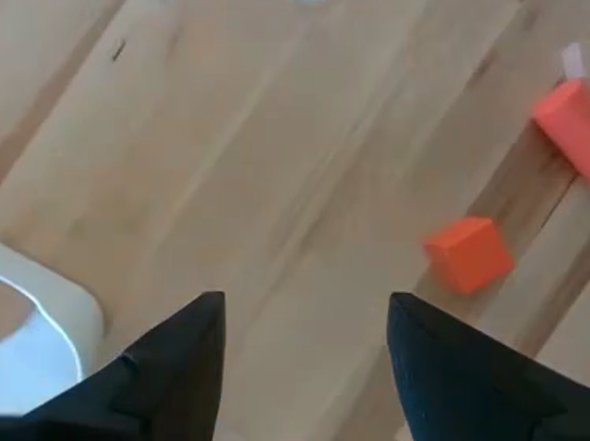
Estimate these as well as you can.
When the red bar is spotted before the red cube at [466, 251] during a straight side-to-side glance across the photo, toward which side, right or left, is the glance moving?
Answer: left
Suppose someone mistakenly exchanged the positions of the red bar and the red cube at [466, 251]. Would the red cube at [466, 251] end up on the left or right of the red bar from this camera's view?
Answer: right
Scanning upward from the bottom edge of the image, which of the red cube at [466, 251] or the red bar do you hit last?
Answer: the red bar
